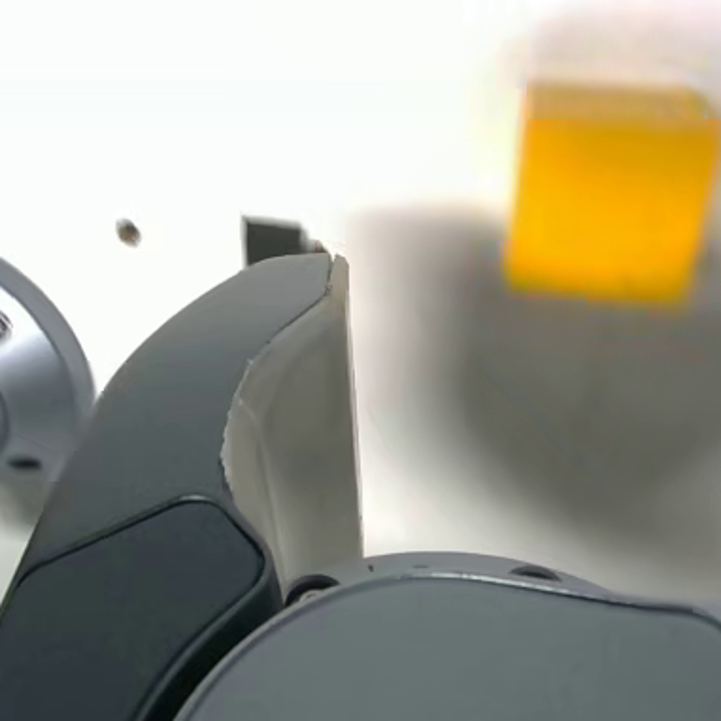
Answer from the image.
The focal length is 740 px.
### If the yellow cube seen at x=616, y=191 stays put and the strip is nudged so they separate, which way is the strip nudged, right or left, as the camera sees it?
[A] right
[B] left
B

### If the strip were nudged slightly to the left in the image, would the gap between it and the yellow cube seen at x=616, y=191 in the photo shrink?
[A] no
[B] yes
A

